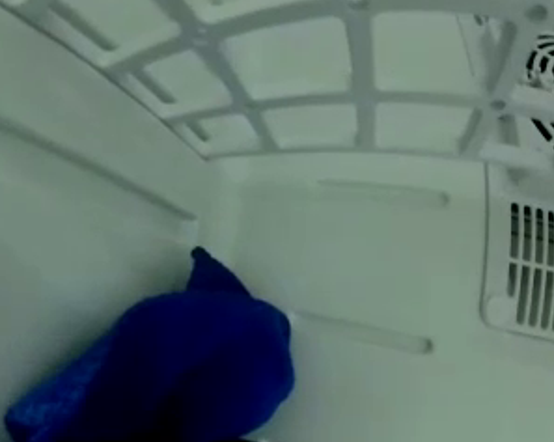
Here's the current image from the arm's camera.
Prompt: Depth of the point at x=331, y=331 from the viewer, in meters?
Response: 0.113 m

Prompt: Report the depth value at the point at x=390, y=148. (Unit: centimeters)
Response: 11.0 cm

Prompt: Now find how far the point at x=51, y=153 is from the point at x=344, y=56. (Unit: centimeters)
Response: 14.0 cm

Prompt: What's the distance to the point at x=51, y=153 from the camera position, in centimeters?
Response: 6.0 cm

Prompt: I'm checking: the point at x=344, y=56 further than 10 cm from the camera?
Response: yep

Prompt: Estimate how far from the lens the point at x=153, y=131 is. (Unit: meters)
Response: 0.097 m

